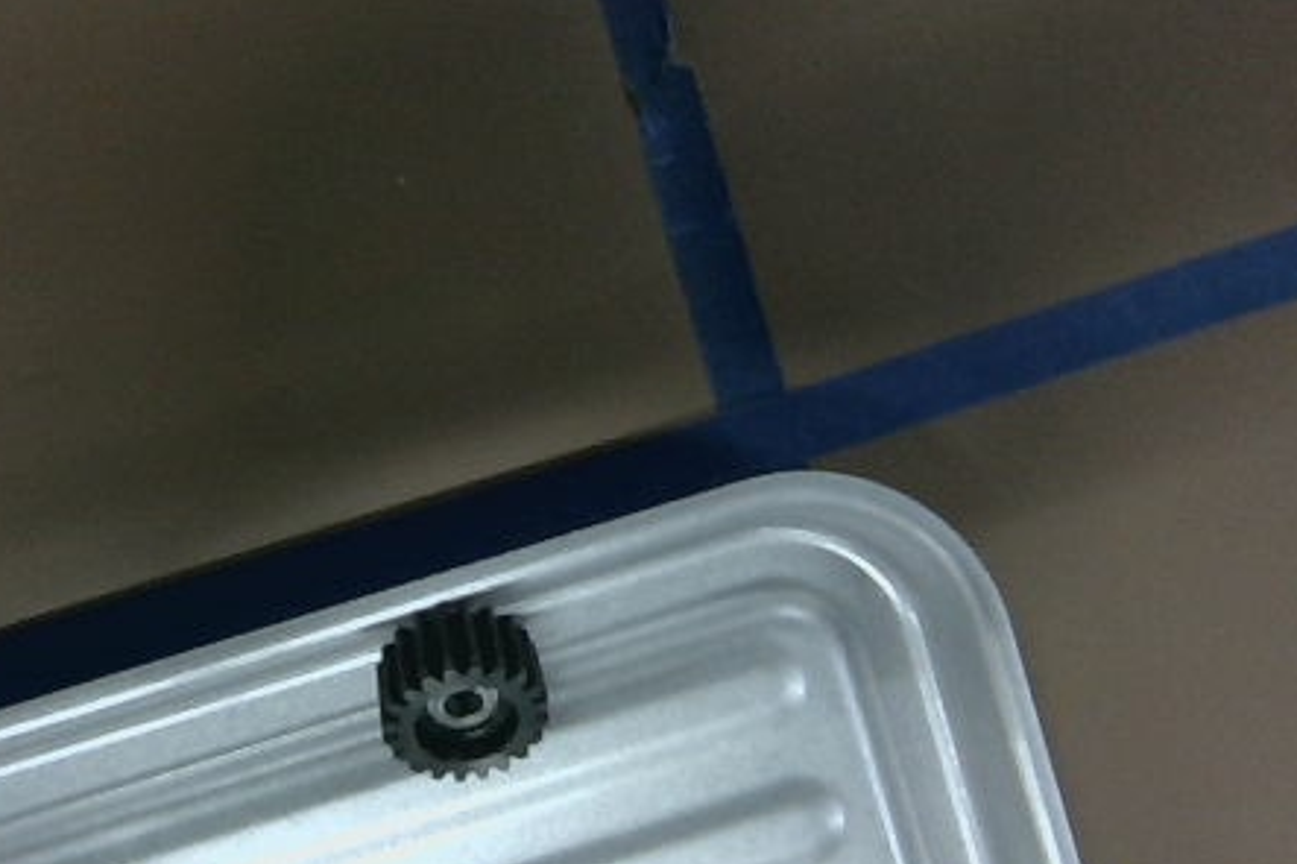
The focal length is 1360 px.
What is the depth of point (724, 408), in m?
0.19
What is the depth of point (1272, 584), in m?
0.19
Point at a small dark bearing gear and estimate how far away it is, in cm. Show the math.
Location: (458, 675)
Endpoints: (456, 604), (468, 770)
Apparent size = √((468 − 456)² + (770 − 604)²) = 166 px
Actual size ≈ 2.2 cm
Depth = focal length × actual size / apparent size = 1360 × 2.2 / 166 = 18.0 cm
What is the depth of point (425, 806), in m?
0.19
